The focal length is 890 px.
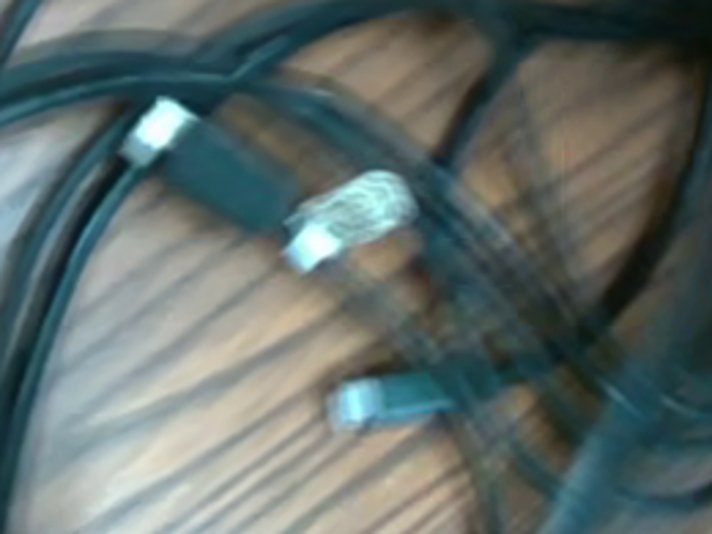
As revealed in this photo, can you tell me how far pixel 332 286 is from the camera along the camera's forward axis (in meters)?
0.168

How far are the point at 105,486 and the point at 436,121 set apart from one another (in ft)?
0.311

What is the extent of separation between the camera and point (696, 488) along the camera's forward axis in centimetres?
22.7

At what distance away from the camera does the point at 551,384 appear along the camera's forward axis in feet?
0.655

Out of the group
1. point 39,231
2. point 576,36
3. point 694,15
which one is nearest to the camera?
point 39,231

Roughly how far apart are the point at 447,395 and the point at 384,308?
0.023m

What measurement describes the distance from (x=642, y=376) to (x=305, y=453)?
0.089 meters

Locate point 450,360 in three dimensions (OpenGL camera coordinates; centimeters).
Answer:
(1.8, -1.9, -18.3)

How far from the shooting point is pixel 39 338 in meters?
0.135

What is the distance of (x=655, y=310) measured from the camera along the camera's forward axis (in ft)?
0.716

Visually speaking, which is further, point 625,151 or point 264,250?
point 625,151

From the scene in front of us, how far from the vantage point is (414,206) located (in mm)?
179

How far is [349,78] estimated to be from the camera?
170mm

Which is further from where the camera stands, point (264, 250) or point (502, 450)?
point (502, 450)

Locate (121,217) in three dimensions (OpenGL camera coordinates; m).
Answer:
(-0.039, 0.008, -0.143)

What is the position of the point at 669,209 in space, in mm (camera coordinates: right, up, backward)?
(69, 13, -221)

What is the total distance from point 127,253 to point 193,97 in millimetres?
29

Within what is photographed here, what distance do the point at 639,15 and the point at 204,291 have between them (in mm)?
124

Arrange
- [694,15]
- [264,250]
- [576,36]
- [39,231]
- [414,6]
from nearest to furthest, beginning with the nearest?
[39,231]
[264,250]
[414,6]
[576,36]
[694,15]

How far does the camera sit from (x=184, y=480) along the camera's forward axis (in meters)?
0.149

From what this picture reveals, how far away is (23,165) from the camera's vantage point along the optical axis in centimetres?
13.4

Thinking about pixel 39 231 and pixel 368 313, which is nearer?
pixel 39 231

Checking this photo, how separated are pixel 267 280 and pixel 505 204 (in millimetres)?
58
